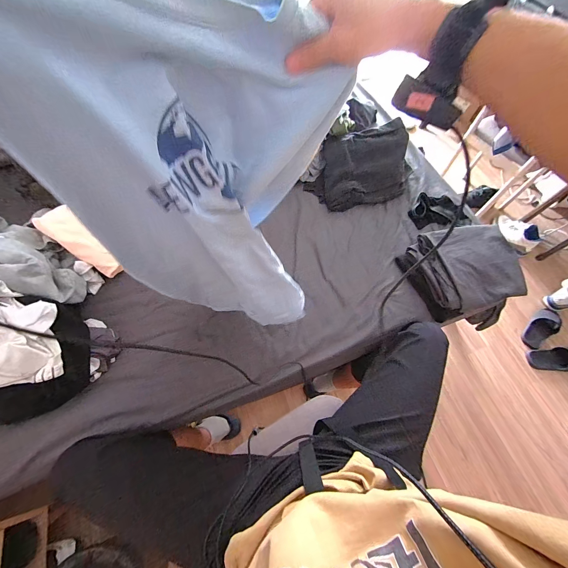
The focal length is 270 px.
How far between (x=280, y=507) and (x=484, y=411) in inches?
43.35

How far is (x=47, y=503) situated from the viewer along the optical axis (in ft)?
2.65

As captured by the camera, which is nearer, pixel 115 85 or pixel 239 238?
pixel 115 85

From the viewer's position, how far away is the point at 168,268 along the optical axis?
1.552 feet

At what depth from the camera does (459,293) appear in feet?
2.62

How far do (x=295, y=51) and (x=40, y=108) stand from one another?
248 millimetres

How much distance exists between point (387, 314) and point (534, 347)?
3.069 ft

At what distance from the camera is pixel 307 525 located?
0.27 meters

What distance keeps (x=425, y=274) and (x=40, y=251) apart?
1.15m

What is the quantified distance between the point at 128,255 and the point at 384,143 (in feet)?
3.29

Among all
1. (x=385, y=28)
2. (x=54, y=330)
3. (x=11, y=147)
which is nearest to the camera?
(x=11, y=147)

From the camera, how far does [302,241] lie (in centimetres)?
93.4

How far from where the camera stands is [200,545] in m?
0.47

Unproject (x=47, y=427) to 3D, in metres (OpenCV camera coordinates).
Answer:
(-0.583, 0.354, 0.649)

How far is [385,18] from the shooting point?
0.26m

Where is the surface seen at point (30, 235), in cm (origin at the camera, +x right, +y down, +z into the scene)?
(-75.5, -14.3, 78.8)

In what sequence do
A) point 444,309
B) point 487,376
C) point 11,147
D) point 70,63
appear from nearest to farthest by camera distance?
point 70,63, point 11,147, point 444,309, point 487,376

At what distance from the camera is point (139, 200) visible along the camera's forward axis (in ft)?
1.06

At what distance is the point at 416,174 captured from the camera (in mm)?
1120

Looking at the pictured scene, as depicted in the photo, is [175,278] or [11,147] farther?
[175,278]

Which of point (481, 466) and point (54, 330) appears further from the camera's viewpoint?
point (481, 466)

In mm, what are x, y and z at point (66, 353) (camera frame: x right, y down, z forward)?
(-534, 172, 650)

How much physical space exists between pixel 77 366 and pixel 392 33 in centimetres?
87.1
